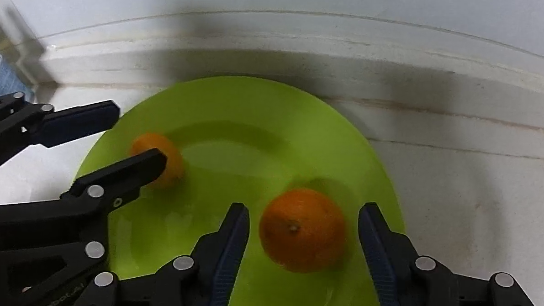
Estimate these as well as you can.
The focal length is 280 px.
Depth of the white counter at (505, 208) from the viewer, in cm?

15.3 cm

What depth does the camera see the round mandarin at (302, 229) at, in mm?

100 mm

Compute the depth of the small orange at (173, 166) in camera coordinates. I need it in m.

0.156 m

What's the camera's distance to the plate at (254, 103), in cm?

17.9 cm

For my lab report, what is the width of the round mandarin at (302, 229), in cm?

3.6 cm

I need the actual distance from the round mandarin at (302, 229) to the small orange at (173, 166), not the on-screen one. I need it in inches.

3.8 in

